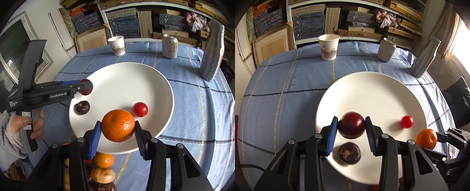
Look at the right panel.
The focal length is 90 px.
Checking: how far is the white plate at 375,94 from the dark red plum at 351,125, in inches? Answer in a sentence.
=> The distance separating the white plate at 375,94 and the dark red plum at 351,125 is roughly 5.6 inches.
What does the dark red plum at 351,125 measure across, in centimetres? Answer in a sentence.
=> Edge to edge, the dark red plum at 351,125 spans 3.6 centimetres.
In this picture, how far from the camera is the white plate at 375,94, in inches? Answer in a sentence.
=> The distance from the camera to the white plate at 375,94 is 8.9 inches.
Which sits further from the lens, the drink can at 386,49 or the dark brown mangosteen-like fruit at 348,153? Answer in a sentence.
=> Of the pair the dark brown mangosteen-like fruit at 348,153 and the drink can at 386,49, the one farther out is the drink can.
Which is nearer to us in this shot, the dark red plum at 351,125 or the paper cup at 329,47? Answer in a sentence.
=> Of the paper cup at 329,47 and the dark red plum at 351,125, the one nearer the lens is the dark red plum.
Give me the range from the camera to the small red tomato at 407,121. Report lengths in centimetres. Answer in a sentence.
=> The camera is separated from the small red tomato at 407,121 by 16.5 centimetres.
